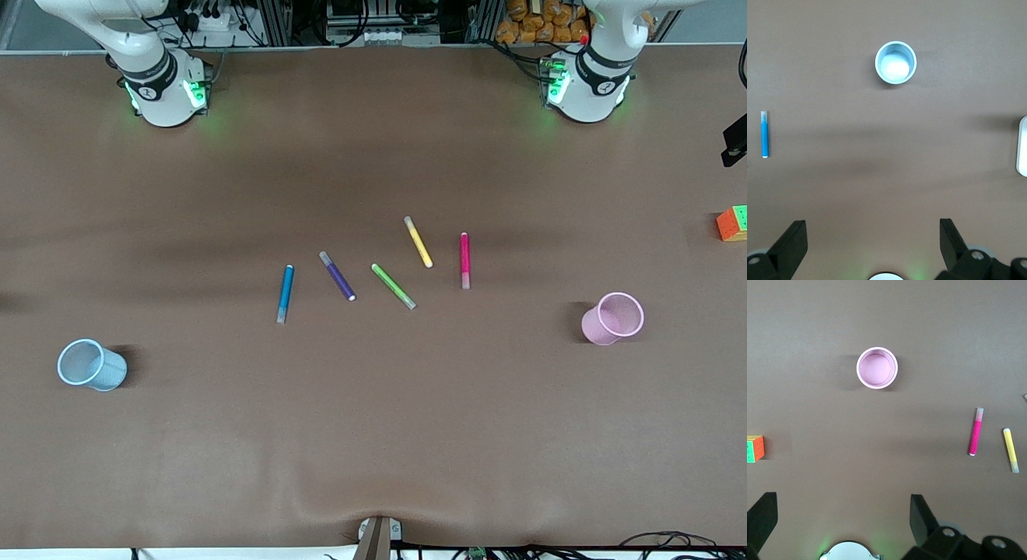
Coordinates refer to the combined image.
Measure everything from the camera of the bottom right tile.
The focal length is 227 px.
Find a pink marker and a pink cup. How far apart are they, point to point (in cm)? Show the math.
Pink marker: at (976, 431), depth ~ 60.4 cm
Pink cup: at (877, 368), depth ~ 57.8 cm
Offset in the image plane ~ 31.1 cm
Depth offset = 60.4 - 57.8 = 2.6 cm
Distance = sqrt(offset in the image plane**2 + depth offset**2) = sqrt(31.1**2 + 2.6**2) = 31.2 cm
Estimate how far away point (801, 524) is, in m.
0.685
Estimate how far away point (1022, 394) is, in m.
0.585
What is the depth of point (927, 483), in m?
0.643
